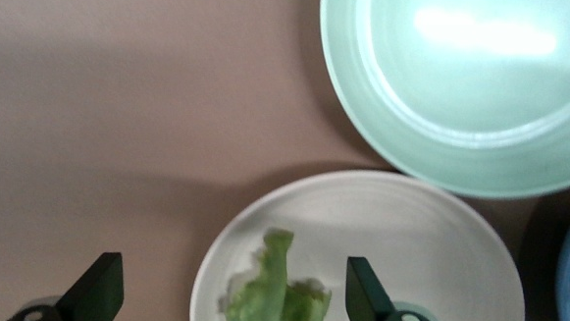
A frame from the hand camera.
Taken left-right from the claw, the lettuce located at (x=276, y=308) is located 20 mm to the right.
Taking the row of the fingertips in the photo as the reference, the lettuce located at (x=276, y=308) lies below it.
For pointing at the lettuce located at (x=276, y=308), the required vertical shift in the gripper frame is down.
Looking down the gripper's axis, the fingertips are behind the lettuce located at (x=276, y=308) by 51 mm.
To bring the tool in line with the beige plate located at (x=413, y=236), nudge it right.
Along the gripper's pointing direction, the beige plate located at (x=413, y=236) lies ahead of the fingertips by 65 mm.
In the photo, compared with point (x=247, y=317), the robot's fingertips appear higher.
